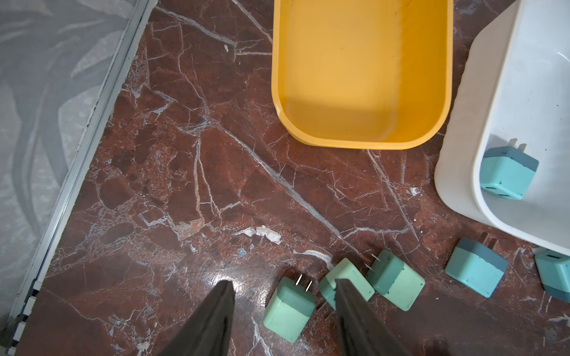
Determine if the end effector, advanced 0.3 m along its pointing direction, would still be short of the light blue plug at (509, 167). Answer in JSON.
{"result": false}
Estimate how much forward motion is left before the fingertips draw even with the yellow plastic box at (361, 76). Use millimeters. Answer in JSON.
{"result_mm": 204}
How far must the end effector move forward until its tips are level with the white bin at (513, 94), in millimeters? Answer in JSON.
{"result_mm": 202}
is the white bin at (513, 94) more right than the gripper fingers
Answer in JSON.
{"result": true}
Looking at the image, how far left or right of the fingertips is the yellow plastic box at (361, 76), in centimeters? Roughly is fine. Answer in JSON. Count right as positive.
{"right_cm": 9}
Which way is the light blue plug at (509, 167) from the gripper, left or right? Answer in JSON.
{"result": "right"}
